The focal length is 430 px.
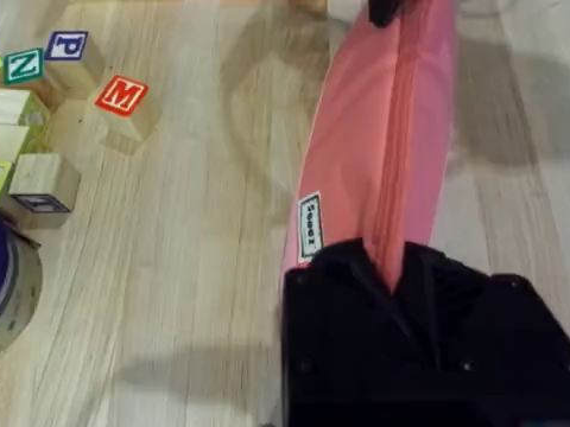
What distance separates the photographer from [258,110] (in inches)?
12.82

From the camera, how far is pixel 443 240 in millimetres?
278

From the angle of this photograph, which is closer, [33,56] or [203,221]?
[203,221]

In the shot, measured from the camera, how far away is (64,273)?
28.0cm

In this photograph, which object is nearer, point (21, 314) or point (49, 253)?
point (21, 314)

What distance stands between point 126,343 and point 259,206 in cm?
12.0

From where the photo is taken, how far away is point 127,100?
0.297 meters

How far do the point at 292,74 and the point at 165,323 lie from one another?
0.679 ft

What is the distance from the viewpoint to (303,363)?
107 millimetres

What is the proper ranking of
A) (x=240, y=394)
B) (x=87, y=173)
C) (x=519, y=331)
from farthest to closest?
1. (x=87, y=173)
2. (x=240, y=394)
3. (x=519, y=331)

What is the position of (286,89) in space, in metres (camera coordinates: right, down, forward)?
(0.001, -0.095, 0.332)

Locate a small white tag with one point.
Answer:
(309, 225)

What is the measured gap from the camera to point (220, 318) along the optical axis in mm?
264

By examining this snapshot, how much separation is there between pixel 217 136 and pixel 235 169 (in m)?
0.031

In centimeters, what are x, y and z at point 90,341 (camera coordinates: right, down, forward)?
(-11.9, 7.8, 26.1)

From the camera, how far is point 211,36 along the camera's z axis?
0.358 meters

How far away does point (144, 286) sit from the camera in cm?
27.4

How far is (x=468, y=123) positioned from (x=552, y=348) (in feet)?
0.760
